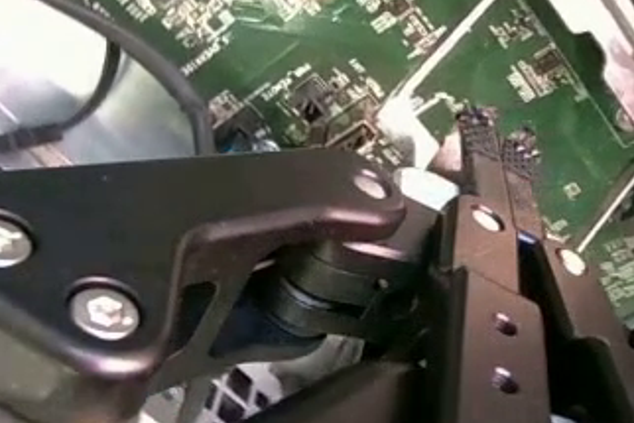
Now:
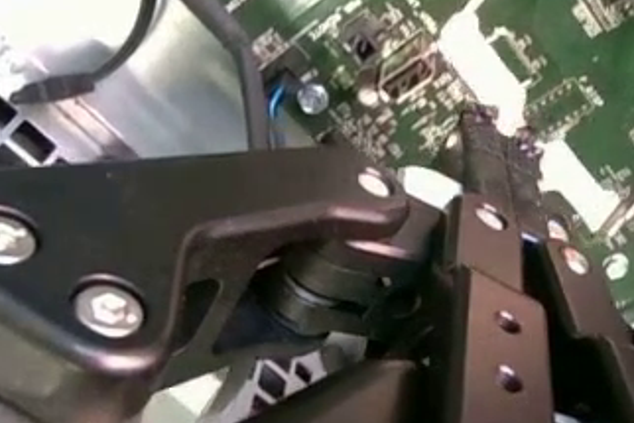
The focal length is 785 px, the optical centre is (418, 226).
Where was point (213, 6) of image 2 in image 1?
[170, 71]
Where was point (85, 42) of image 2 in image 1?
[54, 92]
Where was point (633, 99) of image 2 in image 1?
[566, 158]
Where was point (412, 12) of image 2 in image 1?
[358, 77]
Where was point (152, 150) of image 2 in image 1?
hidden
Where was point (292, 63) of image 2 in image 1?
[245, 123]
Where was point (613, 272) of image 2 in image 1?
hidden
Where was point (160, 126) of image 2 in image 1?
hidden
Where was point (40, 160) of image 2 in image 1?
hidden
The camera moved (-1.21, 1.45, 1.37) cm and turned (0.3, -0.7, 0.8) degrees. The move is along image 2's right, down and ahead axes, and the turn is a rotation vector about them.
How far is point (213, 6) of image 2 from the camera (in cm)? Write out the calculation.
In image 1: (170, 71)
Lens distortion: small
Corrected for the turn = (170, 71) rotated by (-0.3, 0.7, -0.8) degrees = (179, 79)
Disparity in y = 79 − 6 = 73 px
Pixels from centre = 79 − 226 = -147 px
Depth = (focal length × move down − pixels from centre × move ahead) ÷ disparity = (785 × 1.45 − (-147) × 1.37) ÷ 73 = (1138.25 − (-201.39)) ÷ 73 = 1339.64 ÷ 73 = 18.4 cm
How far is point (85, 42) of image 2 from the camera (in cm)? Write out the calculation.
In image 1: (54, 92)
Lens distortion: small
Corrected for the turn = (54, 92) rotated by (-0.3, 0.7, -0.8) degrees = (64, 102)
Disparity in y = 102 − 42 = 60 px
Pixels from centre = 102 − 226 = -124 px
Depth = (focal length × move down − pixels from centre × move ahead) ÷ disparity = (785 × 1.45 − (-124) × 1.37) ÷ 60 = (1138.25 − (-169.88)) ÷ 60 = 1308.13 ÷ 60 = 21.8 cm
